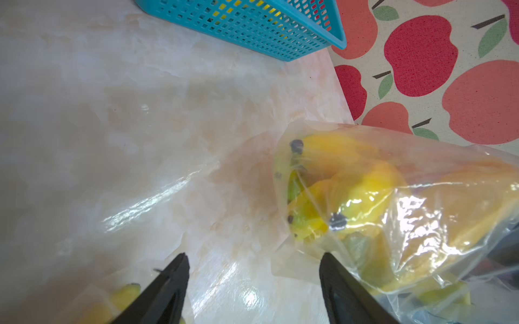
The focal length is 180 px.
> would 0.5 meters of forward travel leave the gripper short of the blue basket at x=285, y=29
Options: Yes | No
No
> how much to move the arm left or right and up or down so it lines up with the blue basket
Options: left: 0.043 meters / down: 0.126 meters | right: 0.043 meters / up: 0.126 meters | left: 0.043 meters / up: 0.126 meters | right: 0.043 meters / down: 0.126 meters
right: 0.043 meters / up: 0.126 meters
